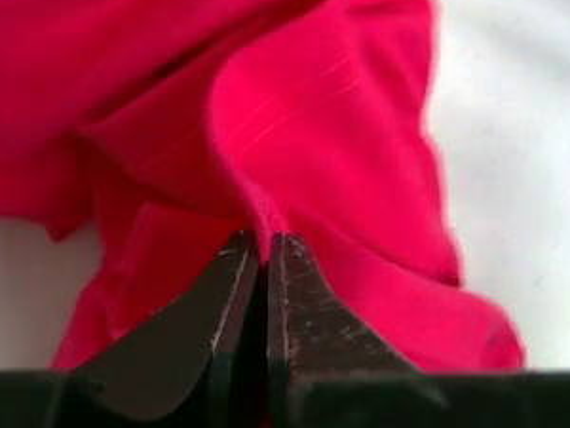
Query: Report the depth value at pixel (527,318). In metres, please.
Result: 0.368
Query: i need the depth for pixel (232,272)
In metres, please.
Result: 0.118
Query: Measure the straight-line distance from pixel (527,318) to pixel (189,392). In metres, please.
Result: 0.325
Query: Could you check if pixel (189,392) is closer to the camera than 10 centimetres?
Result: yes
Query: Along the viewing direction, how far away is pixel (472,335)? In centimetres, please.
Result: 21.1
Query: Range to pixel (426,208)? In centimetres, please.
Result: 19.9
